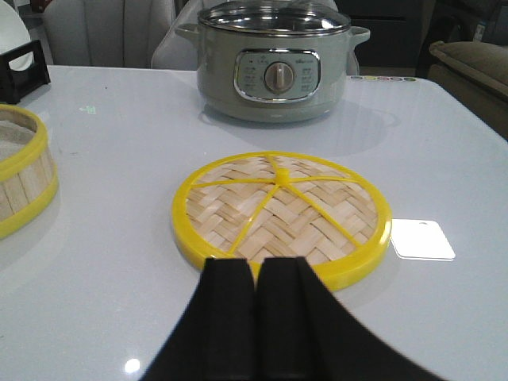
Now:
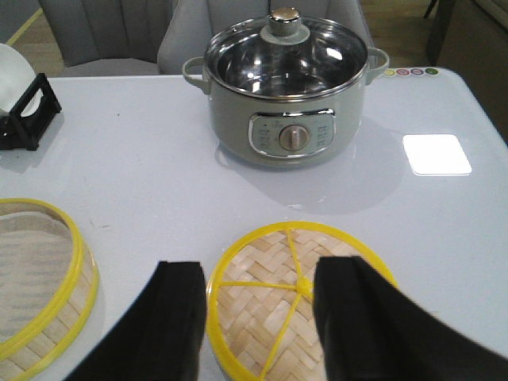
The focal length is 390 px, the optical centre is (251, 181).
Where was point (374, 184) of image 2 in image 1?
[358, 140]
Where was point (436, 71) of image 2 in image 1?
[414, 79]
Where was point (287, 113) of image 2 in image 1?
[273, 49]
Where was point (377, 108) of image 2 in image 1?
[360, 97]
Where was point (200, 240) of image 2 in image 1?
[175, 167]
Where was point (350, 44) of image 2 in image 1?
[334, 17]
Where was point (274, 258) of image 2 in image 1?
[252, 167]
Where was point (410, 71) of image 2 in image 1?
[390, 78]
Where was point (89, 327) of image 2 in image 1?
[37, 220]
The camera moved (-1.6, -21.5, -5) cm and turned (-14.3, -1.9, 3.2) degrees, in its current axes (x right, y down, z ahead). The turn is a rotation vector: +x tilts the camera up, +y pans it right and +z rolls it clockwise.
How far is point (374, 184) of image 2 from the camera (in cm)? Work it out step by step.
Match in image 1: (358, 140)
Lens distortion: small
Corrected for the turn = (358, 140) rotated by (14.3, 1.9, -3.2) degrees = (374, 29)
Parallax in y = 29 - 184 = -155 px
Pixels from centre = 29 - 181 = -152 px
Depth = (focal length · move down - pixels from centre · move ahead) / parallax = (390 · (-21.5) - (-152) · (-5)) / (-155) = (-8385 - 760) / (-155) = -9145 / (-155) = 59.0 cm
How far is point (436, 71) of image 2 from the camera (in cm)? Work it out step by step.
Match in image 1: (414, 79)
Lens distortion: small
Corrected for the turn = (414, 79) rotated by (14.3, 1.9, -3.2) degrees = (439, -48)
Parallax in y = -48 - 71 = -119 px
Pixels from centre = -48 - 181 = -229 px
Depth = (focal length · move down - pixels from centre · move ahead) / parallax = (390 · (-21.5) - (-229) · (-5)) / (-119) = (-8385 - 1145) / (-119) = -9530 / (-119) = 80.1 cm
